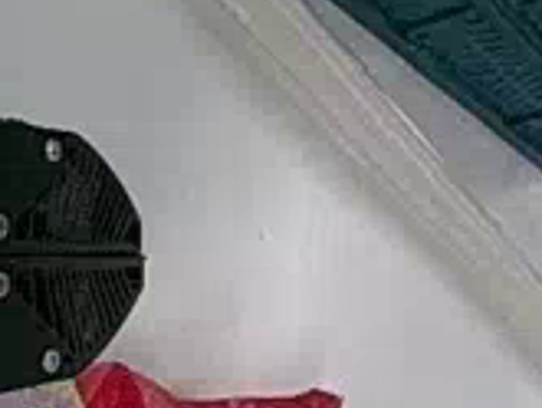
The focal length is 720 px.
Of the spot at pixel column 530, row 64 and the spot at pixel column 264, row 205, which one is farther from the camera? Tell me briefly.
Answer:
The more distant is the spot at pixel column 530, row 64.
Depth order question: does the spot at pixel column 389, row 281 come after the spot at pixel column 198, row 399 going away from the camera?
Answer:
yes
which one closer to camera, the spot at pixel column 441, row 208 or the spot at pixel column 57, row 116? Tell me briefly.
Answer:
Going with the spot at pixel column 57, row 116.
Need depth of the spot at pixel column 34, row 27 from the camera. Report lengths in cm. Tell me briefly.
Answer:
26.8 centimeters or so.
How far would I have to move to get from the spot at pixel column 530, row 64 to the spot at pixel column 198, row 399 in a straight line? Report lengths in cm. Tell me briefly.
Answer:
About 25.9 centimeters.
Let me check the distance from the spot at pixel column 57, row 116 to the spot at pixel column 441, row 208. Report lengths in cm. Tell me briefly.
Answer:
My estimate is 20.1 centimeters.
